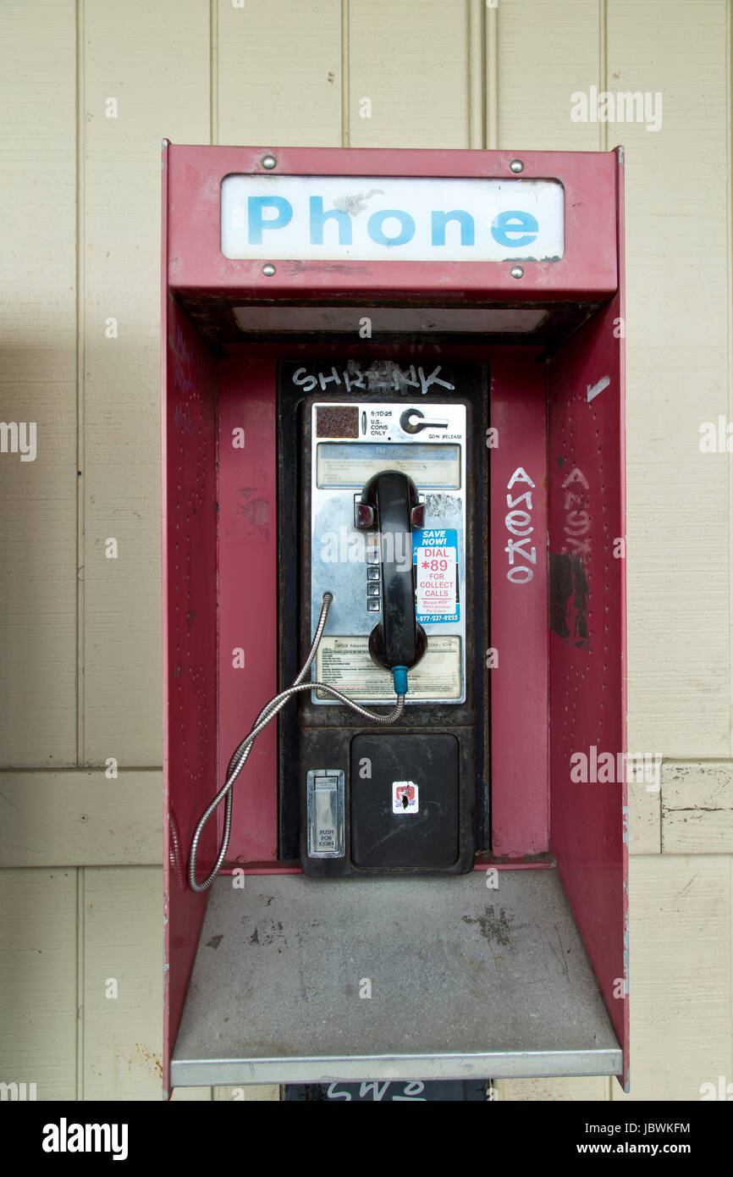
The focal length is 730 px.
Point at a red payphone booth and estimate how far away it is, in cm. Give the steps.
Location: (395, 616)
Edges: (388, 157), (395, 1074)
Apparent size = √((395 − 388)² + (1074 − 157)²) = 917 px
True size ≈ 92.1 cm
Distance from the camera = focal length × true size / apparent size = 730 × 92.1 / 917 = 73.3 cm
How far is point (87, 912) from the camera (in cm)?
96.3
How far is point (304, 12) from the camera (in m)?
0.949
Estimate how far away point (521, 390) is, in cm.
81.8
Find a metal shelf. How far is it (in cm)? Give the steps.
Location: (414, 971)
Edges: (189, 989), (594, 981)
Apparent size = √((594 − 189)² + (989 − 981)²) = 405 px
True size ≈ 37.9 cm
Distance from the camera = focal length × true size / apparent size = 730 × 37.9 / 405 = 68.3 cm
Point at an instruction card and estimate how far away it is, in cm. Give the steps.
Location: (379, 682)
Edges: (316, 667), (460, 673)
Apparent size = √((460 − 316)² + (673 − 667)²) = 144 px
True size ≈ 14.6 cm
Distance from the camera = focal length × true size / apparent size = 730 × 14.6 / 144 = 74.0 cm
